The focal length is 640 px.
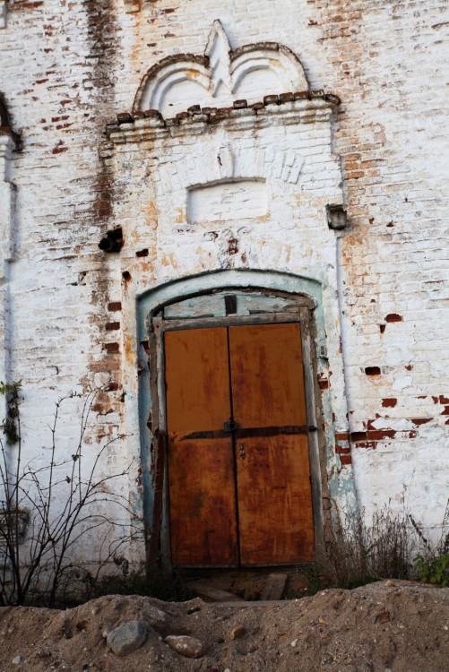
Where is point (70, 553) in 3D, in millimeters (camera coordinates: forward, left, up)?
(5402, 1311, -1848)

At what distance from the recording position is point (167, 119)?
5945mm

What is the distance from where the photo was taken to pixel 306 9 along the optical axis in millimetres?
6102

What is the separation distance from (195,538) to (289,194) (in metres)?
3.13

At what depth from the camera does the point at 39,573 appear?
5398 mm

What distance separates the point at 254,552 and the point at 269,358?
5.37 ft

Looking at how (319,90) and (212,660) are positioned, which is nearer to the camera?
(212,660)

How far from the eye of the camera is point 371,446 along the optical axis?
527cm

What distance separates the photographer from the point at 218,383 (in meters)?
5.57

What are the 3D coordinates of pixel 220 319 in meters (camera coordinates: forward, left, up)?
(5.68, 0.04, 0.15)

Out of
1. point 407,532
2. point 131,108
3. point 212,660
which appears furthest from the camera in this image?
point 131,108

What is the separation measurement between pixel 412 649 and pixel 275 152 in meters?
4.17

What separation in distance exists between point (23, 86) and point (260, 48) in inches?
93.3

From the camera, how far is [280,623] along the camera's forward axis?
3.70 meters

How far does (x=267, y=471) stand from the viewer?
17.8 ft

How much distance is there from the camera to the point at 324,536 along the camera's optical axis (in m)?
5.24

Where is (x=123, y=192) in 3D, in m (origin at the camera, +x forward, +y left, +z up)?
(5.96, 0.95, 1.35)

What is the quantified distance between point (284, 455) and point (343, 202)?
230 centimetres

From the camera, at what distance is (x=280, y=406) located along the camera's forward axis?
549 centimetres

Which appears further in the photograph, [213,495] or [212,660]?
[213,495]

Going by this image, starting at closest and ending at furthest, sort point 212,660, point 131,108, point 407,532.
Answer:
point 212,660
point 407,532
point 131,108

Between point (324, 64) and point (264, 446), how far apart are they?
3.59 metres

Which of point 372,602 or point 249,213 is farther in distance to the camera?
point 249,213
